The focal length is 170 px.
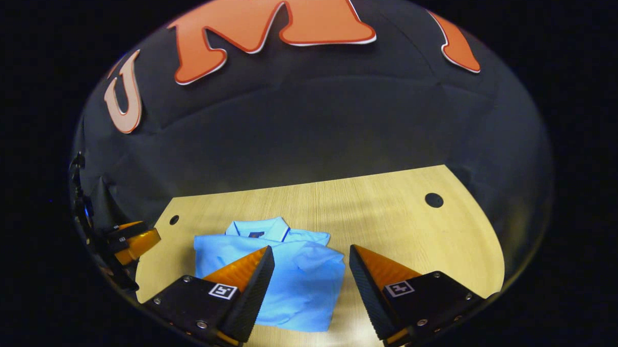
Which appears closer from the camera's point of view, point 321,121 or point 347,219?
point 321,121

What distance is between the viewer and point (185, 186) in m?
0.459

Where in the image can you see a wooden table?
(388, 206)

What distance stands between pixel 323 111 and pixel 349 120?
0.054 metres

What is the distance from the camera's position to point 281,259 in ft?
0.856

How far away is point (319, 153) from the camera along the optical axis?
1.174 feet

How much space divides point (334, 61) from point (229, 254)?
0.466 m

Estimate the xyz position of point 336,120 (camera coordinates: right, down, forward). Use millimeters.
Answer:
(50, -112, 289)

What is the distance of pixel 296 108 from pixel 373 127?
0.154 metres

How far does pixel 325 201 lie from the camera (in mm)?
388

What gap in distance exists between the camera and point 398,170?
409 mm

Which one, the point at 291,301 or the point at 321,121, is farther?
the point at 321,121

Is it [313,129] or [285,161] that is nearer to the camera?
[313,129]

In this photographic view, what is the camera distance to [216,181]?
437 millimetres

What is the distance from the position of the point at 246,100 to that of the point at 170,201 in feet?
2.021

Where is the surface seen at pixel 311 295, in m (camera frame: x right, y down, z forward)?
(0.005, 0.226, 0.197)

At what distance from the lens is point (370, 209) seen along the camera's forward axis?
1.114ft

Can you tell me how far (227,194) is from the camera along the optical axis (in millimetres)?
482
